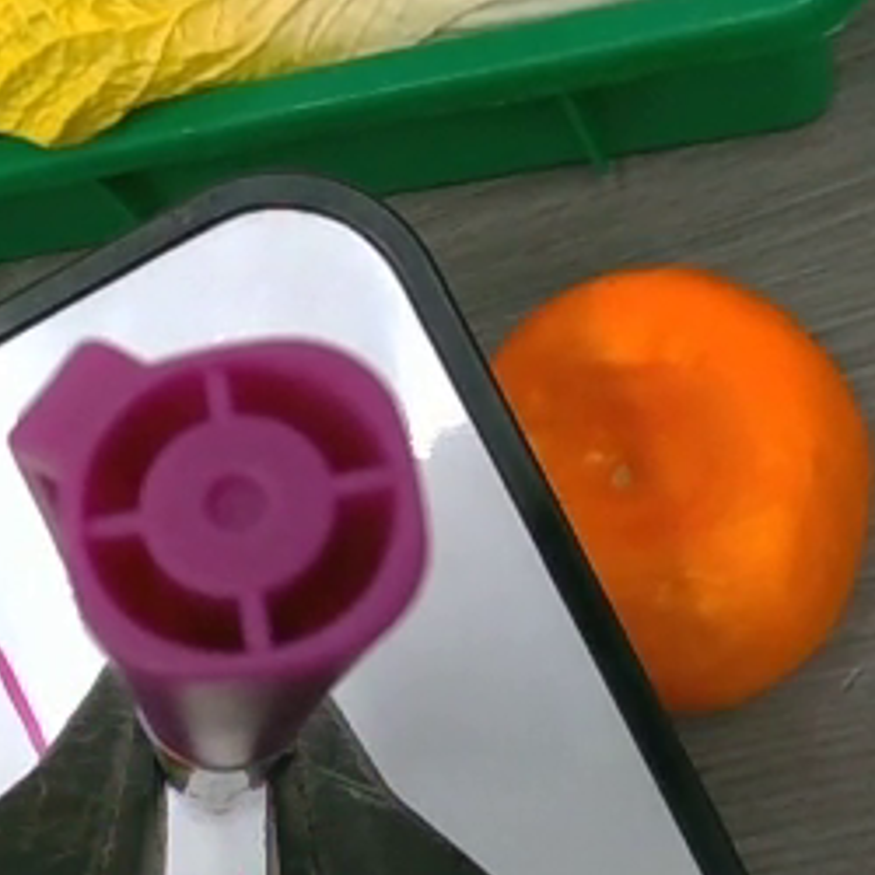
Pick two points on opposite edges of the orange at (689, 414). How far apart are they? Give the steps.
Physical size ≈ 7.9 cm
Endpoints: (618, 274), (811, 655)
Size in pixels = √((811 - 618)² + (655 - 274)²) = 427 px
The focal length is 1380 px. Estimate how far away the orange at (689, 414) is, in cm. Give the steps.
Distance from the camera = focal length × physical size / size in pixels = 1380 × 7.9 / 427 = 25.5 cm
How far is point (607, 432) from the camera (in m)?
0.255
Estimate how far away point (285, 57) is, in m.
0.306
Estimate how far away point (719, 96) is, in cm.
29.5
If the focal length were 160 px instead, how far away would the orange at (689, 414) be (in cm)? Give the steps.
Distance from the camera = focal length × physical size / size in pixels = 160 × 7.9 / 427 = 3.0 cm
